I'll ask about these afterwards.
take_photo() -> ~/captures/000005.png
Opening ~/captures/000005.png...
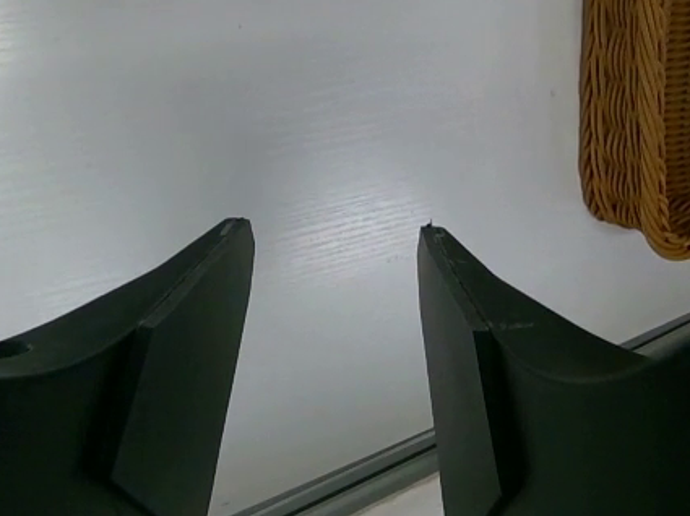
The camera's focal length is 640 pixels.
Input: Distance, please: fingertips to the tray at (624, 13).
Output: Approximately 10.7 in.
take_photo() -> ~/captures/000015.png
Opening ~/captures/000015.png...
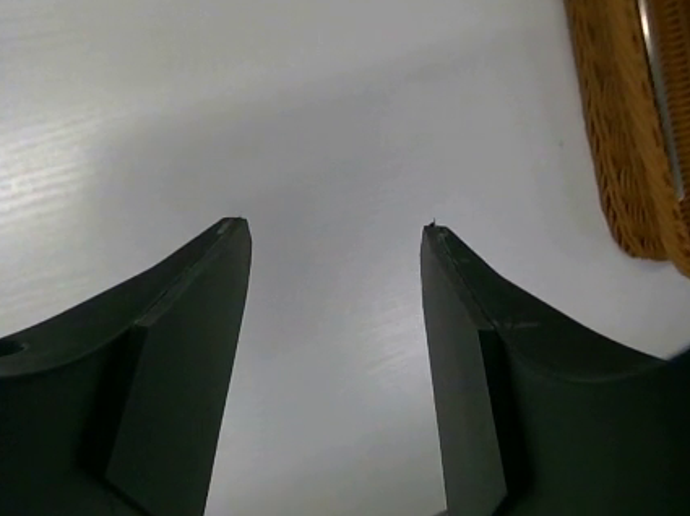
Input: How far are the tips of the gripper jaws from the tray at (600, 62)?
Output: Around 12.1 in to the tray at (600, 62).
